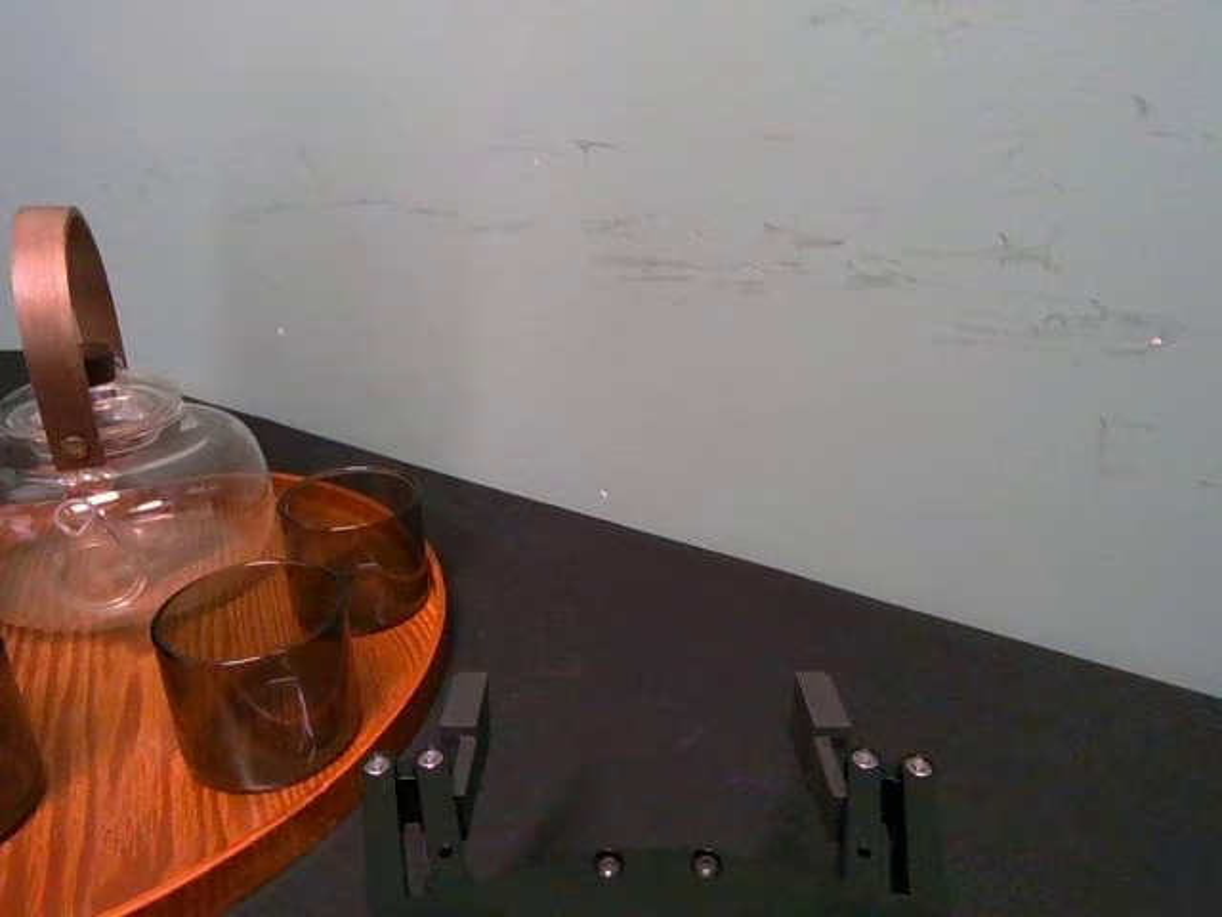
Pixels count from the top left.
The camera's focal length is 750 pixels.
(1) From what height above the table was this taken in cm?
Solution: 22.1
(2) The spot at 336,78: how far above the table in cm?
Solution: 25.3
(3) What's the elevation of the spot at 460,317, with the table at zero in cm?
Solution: 11.1
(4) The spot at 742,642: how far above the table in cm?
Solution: 0.0
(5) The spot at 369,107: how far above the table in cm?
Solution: 23.6
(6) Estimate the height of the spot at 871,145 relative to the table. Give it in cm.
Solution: 22.3
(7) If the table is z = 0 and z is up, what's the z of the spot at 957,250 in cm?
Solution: 18.0
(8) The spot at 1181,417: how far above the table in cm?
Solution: 12.0
